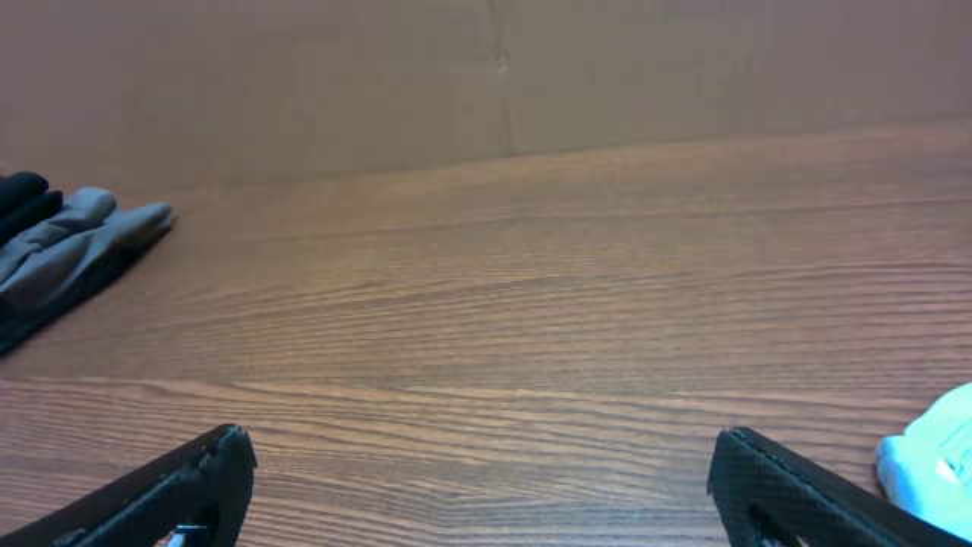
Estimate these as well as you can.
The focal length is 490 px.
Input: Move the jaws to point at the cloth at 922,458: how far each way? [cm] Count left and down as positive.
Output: (-19.2, 9.2)
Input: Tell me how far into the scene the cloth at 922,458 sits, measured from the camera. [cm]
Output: 21.4
